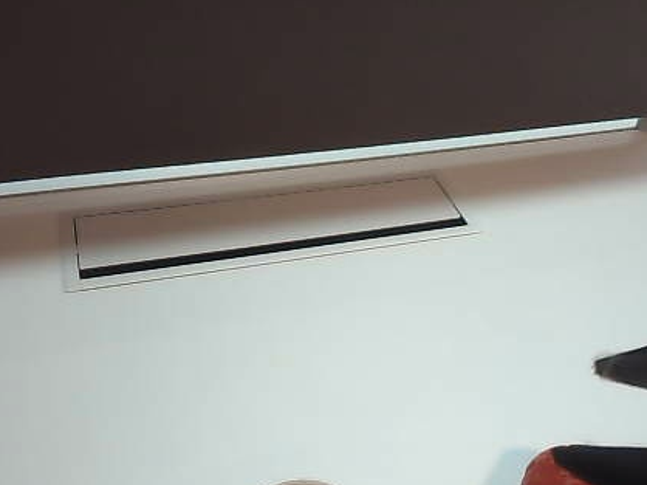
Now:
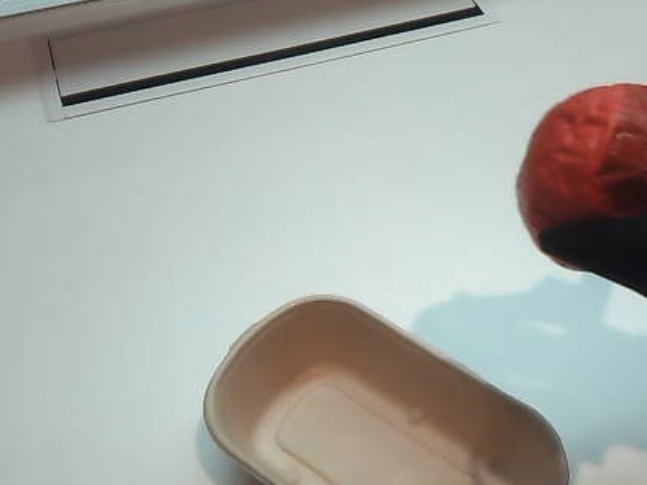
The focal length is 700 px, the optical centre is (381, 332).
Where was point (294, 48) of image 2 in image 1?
[295, 242]
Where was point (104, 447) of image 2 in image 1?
out of view
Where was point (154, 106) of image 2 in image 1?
[163, 285]
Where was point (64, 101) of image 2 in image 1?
[82, 274]
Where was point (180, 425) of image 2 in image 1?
out of view
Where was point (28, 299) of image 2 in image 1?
[20, 464]
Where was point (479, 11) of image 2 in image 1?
[463, 222]
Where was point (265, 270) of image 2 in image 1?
[252, 448]
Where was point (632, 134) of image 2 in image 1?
moved
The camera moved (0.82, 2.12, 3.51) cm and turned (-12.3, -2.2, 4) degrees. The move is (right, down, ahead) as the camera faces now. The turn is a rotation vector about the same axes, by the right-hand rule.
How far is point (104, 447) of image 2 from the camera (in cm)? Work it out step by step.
Same point in image 1: out of view, so can't triangulate
Estimated depth ≈ 40.3 cm
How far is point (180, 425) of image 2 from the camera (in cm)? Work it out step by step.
Same point in image 1: out of view, so can't triangulate
Estimated depth ≈ 41.2 cm
